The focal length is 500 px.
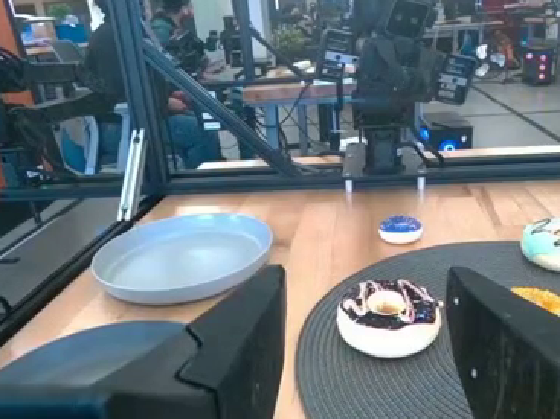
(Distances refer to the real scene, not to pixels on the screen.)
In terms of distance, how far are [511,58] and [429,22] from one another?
3840 mm

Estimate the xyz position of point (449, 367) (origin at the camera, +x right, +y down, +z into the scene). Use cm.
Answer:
(12.1, 11.3, 34.6)

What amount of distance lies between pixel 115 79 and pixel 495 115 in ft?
10.71

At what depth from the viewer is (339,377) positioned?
35.2 cm

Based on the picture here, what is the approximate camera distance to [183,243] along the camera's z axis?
0.61m

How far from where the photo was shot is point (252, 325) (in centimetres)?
7.8

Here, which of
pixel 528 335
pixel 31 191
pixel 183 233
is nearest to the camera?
pixel 528 335

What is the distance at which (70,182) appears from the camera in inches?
32.71

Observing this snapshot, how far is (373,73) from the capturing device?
1.851 ft

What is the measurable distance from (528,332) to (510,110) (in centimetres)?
398.8

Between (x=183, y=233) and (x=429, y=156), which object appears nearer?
(x=183, y=233)

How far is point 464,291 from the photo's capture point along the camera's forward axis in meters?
0.09

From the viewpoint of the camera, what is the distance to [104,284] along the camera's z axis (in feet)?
1.60

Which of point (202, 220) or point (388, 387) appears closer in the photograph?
point (388, 387)

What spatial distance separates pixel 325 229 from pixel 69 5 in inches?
122.89

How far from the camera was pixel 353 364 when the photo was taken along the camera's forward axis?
363 mm

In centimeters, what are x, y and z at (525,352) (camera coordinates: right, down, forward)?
(3.7, 2.1, 7.1)

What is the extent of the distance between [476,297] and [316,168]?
72.4cm

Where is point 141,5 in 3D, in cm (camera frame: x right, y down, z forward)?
(-19.5, -28.9, 72.3)

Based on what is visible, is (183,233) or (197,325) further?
(183,233)

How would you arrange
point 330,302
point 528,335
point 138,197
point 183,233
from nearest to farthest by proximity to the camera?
point 528,335
point 330,302
point 183,233
point 138,197

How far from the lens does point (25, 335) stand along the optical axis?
454 mm

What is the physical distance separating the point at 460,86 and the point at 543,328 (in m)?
0.56
